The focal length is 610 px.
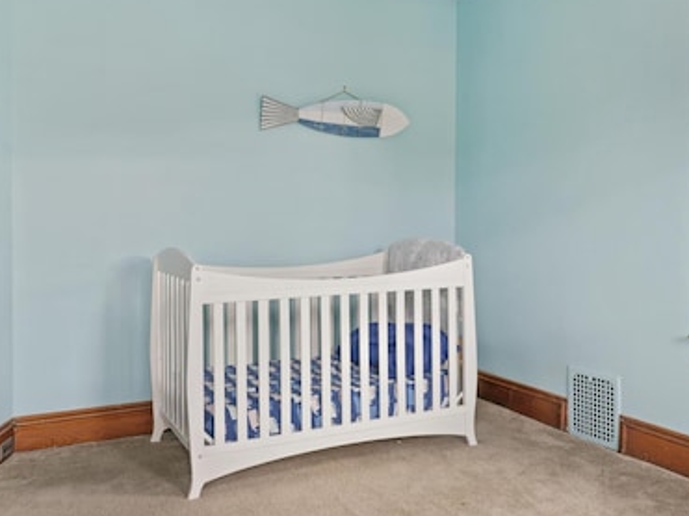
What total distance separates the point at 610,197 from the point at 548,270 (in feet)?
1.65

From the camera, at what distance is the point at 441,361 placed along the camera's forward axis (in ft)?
9.50

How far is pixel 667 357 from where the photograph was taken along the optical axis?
2.66 m

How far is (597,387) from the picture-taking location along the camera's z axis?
9.61 ft

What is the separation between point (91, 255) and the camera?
281 cm

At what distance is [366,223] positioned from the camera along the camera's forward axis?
3.52 meters

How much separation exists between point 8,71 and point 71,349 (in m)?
1.30

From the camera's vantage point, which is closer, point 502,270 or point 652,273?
point 652,273

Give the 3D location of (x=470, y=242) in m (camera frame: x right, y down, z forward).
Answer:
(0.74, -0.10, 3.70)

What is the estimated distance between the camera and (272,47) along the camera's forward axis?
10.4 feet

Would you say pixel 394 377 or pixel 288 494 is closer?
pixel 288 494

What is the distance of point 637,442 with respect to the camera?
2771 millimetres

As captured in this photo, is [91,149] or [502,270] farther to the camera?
[502,270]

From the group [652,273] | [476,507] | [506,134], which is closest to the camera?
[476,507]

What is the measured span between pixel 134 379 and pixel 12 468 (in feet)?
2.09

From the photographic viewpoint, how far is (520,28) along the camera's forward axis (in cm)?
328

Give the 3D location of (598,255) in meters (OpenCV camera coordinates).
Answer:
(1.17, -0.02, 2.93)

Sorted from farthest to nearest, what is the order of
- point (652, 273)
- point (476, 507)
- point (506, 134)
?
point (506, 134) → point (652, 273) → point (476, 507)

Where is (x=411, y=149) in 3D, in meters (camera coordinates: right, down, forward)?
(0.39, -0.65, 3.63)

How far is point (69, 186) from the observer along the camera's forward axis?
9.00 feet

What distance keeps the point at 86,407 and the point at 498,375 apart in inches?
85.3

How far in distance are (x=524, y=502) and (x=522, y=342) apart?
1137mm

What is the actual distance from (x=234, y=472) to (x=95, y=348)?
3.06ft
